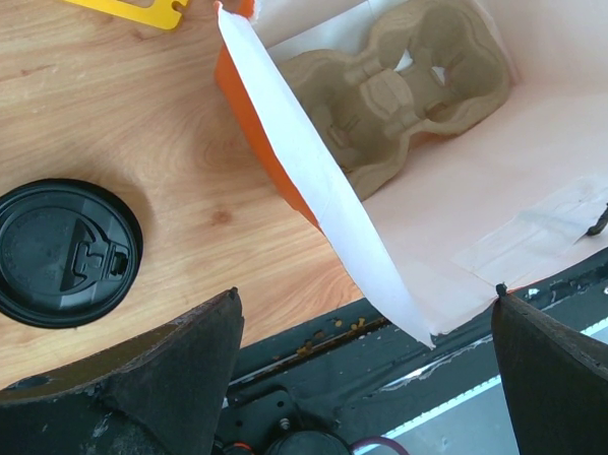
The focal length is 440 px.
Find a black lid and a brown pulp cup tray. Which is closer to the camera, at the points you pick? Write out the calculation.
Black lid: pixel (56, 236), depth: about 28.0 cm
Brown pulp cup tray: pixel (373, 106), depth: about 31.2 cm
Depths: 28.0 < 31.2
Answer: black lid
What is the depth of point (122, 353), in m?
0.089
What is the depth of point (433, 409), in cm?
47.9
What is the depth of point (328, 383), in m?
0.427
